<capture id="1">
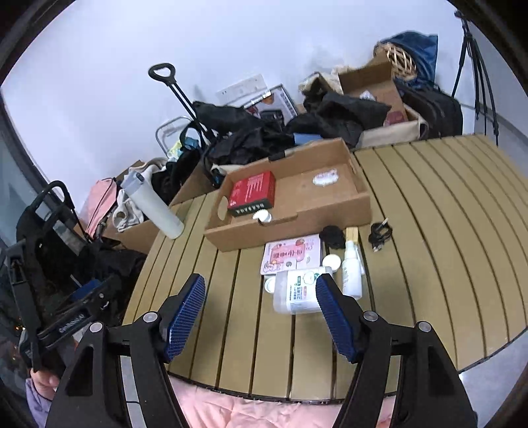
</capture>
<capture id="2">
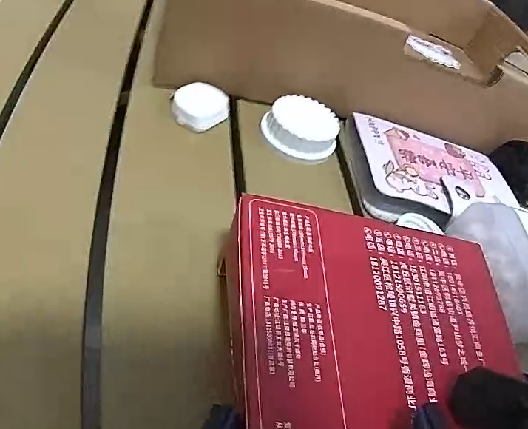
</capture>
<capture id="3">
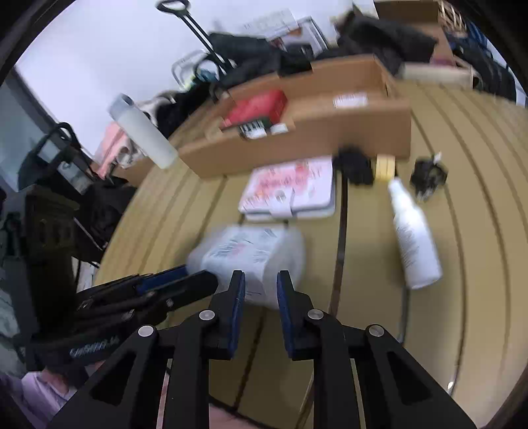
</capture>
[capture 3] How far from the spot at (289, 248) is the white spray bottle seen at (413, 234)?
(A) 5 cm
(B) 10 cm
B
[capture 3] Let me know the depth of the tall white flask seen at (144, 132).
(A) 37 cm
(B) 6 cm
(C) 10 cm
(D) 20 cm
A
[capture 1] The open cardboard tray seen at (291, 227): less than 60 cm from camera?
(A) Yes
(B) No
A
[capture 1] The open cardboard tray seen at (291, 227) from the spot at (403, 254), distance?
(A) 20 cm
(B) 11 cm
A
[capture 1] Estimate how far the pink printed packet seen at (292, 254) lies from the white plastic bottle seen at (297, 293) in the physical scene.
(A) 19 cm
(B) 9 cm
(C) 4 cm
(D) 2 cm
B
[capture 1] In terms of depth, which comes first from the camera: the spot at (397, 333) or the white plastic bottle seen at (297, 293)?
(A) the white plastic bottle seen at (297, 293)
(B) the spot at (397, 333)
B
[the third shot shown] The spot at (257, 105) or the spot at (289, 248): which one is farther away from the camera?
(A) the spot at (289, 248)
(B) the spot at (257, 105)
B
